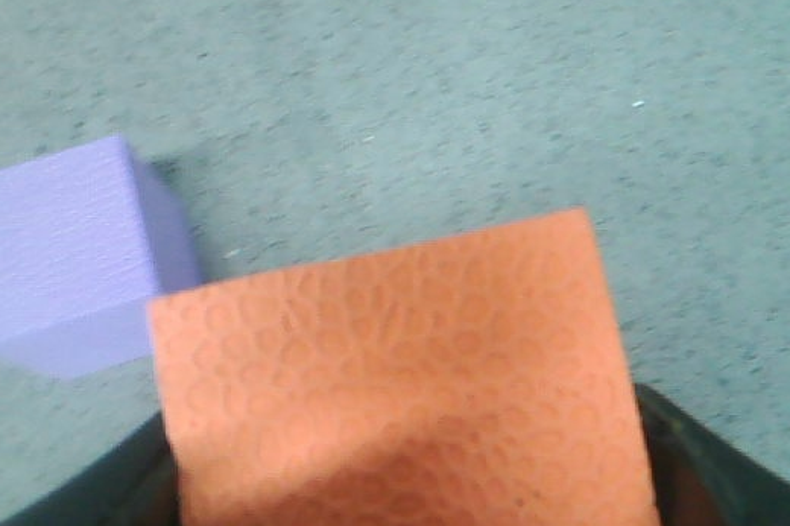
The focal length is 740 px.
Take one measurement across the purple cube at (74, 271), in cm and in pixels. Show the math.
Physical size ≈ 7.8 cm
Endpoints: (40, 159), (103, 367)
Size in the image = √((103 - 40)² + (367 - 159)²) = 217 px
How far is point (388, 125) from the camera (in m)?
0.32
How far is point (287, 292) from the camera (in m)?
0.10
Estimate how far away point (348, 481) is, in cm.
9.1
